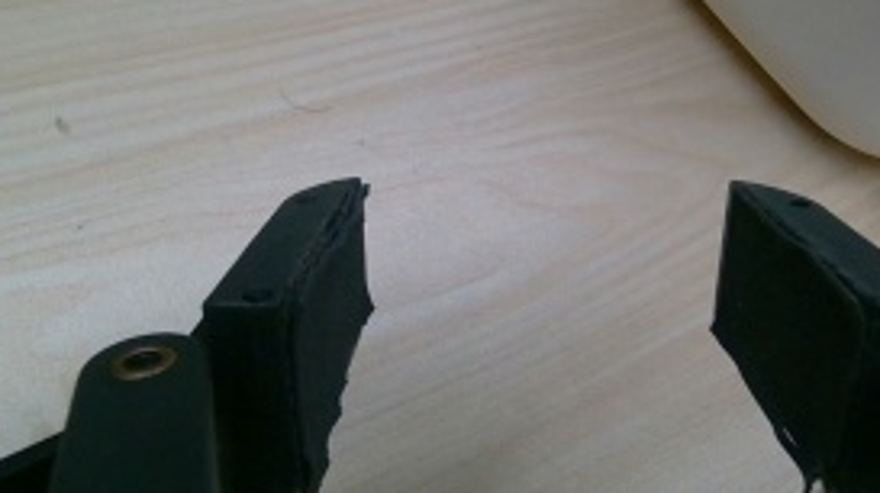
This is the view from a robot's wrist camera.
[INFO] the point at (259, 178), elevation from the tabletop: 0.0 centimeters
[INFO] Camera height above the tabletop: 14.3 centimeters
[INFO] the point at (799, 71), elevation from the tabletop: 1.7 centimeters
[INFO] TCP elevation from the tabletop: 4.5 centimeters
